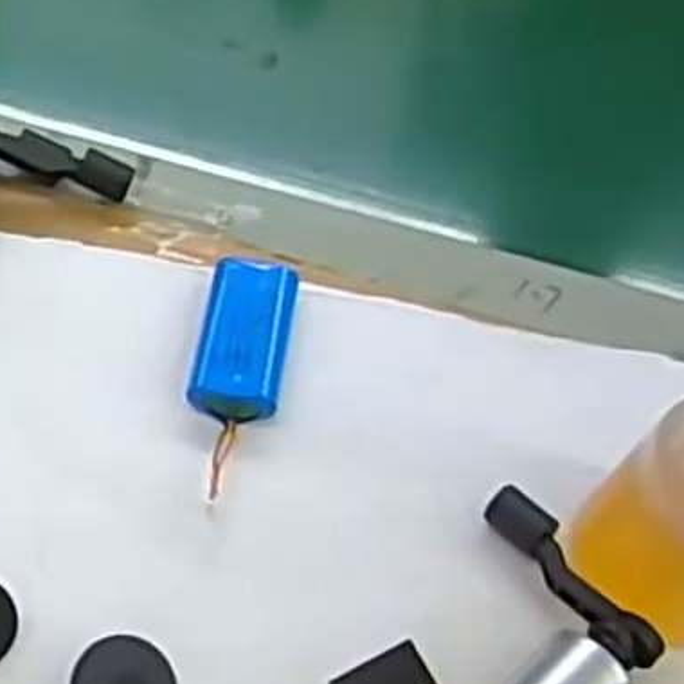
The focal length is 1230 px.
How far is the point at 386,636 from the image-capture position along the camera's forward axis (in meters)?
0.447

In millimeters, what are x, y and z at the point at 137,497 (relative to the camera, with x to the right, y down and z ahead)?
(-78, 60, 464)

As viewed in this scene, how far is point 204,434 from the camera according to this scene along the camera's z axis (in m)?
0.480

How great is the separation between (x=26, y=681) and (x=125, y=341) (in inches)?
5.66

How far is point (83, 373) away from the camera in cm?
49.1

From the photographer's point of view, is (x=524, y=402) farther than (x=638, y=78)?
No

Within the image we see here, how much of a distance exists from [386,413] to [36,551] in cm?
14.8

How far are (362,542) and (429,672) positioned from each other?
55 millimetres

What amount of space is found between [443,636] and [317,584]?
49mm

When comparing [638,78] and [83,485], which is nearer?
[83,485]

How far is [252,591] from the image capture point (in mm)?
448

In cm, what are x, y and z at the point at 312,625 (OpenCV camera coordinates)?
(-1.1, 10.3, 44.7)

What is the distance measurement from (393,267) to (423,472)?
11.4 cm

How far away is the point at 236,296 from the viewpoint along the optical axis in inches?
19.69

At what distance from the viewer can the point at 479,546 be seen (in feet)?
1.552

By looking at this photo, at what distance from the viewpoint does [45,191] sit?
1.781 ft

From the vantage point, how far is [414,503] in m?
0.480

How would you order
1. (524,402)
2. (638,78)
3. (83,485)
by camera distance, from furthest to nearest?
(638,78), (524,402), (83,485)

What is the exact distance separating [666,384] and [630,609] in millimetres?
118

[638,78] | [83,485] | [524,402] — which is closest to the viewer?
[83,485]

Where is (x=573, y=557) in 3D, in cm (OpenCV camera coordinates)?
(8.5, 8.0, 46.3)

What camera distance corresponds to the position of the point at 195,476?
18.43 inches
